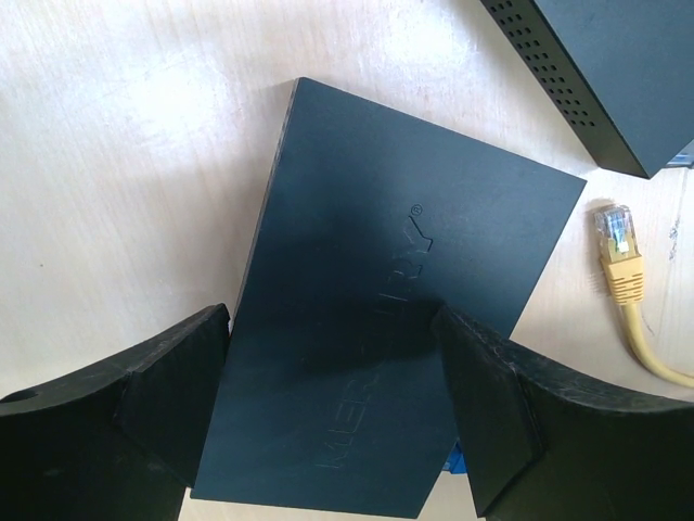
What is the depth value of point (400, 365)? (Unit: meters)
0.155 m.
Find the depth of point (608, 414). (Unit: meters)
0.052 m.
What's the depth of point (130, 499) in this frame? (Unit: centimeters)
8.2 cm.
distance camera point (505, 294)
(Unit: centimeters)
15.1 cm.
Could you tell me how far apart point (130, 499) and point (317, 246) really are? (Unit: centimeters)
7.9 cm.
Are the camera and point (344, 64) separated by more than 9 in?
Nope.
